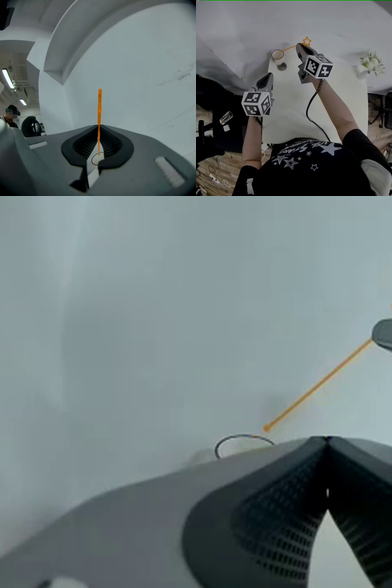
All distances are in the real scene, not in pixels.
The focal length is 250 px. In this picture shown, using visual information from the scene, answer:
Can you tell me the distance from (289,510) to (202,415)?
0.274 m

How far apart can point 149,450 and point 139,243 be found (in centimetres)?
26.8

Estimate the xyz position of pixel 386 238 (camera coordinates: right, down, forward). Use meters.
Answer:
(0.255, -0.215, 0.239)

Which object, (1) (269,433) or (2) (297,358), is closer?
(2) (297,358)

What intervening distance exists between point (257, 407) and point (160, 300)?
7.34 inches

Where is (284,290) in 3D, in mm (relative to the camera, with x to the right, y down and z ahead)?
(105, -127, 291)

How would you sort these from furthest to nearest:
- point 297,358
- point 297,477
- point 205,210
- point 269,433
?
point 269,433 > point 297,358 > point 205,210 > point 297,477

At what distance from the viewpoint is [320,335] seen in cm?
30.6

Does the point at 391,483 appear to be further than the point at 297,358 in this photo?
No

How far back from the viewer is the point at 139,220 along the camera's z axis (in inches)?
11.14

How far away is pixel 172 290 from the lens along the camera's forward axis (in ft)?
1.010

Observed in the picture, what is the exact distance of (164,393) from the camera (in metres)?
0.356

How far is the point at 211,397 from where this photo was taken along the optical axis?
0.352 m

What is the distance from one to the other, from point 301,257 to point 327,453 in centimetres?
27.3

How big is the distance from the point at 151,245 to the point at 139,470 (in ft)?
0.989

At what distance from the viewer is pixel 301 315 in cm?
30.0

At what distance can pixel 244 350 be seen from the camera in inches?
12.78

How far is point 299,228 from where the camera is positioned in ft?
0.845

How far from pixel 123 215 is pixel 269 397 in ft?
0.981

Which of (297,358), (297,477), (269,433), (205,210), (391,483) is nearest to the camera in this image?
(391,483)

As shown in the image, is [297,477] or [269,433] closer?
[297,477]

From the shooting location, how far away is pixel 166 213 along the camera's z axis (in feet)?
0.905

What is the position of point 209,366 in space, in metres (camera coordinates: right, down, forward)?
(0.016, -0.031, 0.337)
